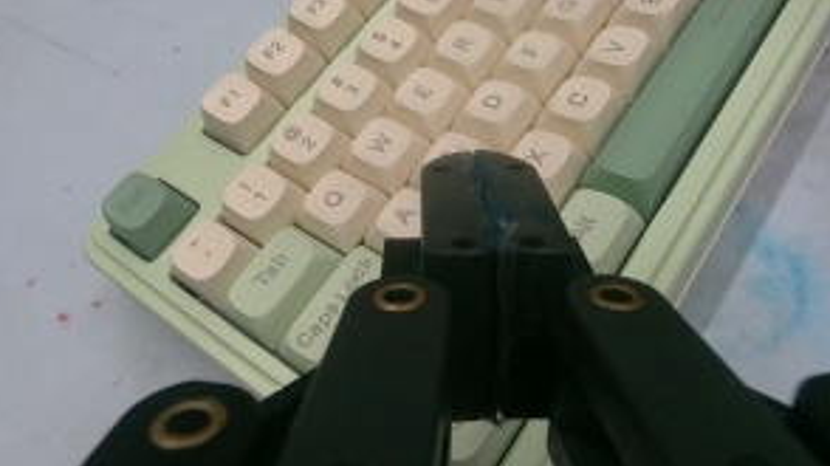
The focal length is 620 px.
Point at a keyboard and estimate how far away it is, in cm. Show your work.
Pixel: (591, 40)
Endpoints: (106, 201), (827, 36)
Size in pixels = √((827 - 106)² + (201 - 36)²) = 740 px
True size ≈ 19.2 cm
Distance from the camera = focal length × true size / size in pixels = 620 × 19.2 / 740 = 16.1 cm
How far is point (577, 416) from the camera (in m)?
0.079
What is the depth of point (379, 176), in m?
0.153
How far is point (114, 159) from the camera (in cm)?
22.8
